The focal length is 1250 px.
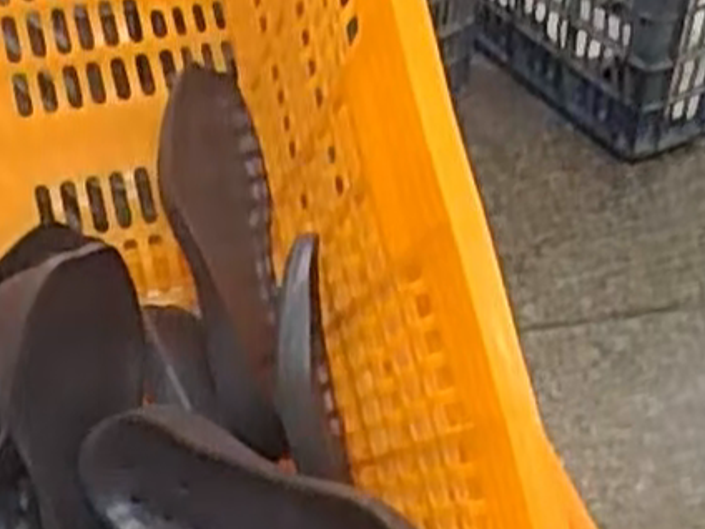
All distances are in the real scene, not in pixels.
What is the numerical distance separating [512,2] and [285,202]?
91.1cm

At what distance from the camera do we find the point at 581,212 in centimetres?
158.3

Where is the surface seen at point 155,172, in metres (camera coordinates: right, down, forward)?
(-0.155, -0.072, 0.970)

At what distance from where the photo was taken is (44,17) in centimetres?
99.7

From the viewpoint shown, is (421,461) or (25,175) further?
(25,175)

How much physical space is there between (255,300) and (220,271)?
36 mm

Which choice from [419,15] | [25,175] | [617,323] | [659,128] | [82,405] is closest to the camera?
[419,15]

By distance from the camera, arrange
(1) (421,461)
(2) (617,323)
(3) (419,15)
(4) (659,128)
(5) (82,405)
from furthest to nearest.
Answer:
(4) (659,128) → (2) (617,323) → (5) (82,405) → (1) (421,461) → (3) (419,15)

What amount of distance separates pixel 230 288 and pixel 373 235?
0.730 ft

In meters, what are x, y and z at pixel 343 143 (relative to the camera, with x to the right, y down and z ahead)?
(-0.006, -0.074, 0.768)

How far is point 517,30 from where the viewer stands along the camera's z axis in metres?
1.76

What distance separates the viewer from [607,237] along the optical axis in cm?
154.4

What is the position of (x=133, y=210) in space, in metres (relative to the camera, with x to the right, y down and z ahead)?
(-0.172, -0.043, 0.973)

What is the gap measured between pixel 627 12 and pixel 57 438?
1.07 metres

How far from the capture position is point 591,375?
139.7 cm

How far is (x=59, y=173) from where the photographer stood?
0.96 meters

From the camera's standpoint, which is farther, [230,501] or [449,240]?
[230,501]

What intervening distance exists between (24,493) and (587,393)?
0.71 metres

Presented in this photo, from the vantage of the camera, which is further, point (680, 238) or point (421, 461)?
point (680, 238)

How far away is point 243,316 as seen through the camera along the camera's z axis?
924mm

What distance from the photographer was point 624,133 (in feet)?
5.43

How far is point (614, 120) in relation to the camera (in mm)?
1660

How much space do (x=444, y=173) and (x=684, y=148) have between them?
1.10m
